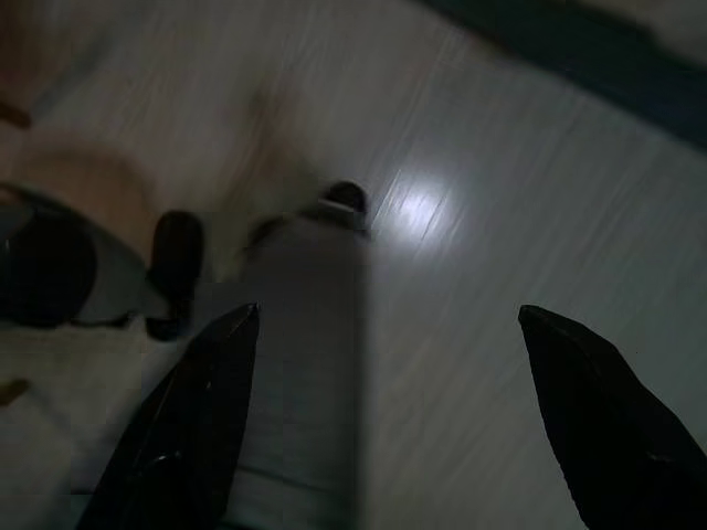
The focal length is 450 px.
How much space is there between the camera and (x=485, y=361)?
2.081 feet

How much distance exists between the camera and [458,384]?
64.2 cm

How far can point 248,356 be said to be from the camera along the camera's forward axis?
4.12 inches

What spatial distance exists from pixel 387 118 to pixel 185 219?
303mm

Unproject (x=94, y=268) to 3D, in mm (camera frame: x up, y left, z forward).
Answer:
(-7, 195, 335)

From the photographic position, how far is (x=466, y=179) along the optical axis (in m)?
0.594

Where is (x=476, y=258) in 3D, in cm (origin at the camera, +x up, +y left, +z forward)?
(0.1, -16.8, 61.1)

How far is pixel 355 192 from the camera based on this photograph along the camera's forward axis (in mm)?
585

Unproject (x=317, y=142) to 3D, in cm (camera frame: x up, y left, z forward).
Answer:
(15.4, 4.8, 59.2)

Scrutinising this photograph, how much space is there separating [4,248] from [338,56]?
1.421 feet

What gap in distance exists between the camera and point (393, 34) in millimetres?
563

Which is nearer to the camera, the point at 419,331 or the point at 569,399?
the point at 569,399

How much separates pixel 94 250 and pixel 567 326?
1.124ft

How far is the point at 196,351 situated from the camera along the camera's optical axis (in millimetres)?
85

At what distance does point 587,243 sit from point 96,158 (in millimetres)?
679

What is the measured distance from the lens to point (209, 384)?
78mm

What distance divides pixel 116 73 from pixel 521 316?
0.648m

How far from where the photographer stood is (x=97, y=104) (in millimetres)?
602

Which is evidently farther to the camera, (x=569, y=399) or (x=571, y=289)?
(x=571, y=289)
